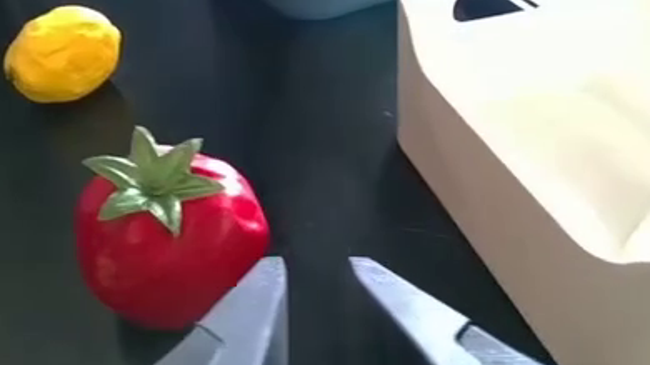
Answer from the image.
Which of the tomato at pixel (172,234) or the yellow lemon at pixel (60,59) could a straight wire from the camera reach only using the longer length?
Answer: the yellow lemon
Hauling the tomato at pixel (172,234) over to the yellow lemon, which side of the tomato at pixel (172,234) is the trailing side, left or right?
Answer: right
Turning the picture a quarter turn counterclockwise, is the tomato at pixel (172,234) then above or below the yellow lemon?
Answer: above
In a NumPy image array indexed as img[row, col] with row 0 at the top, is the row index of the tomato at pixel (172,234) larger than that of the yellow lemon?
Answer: yes
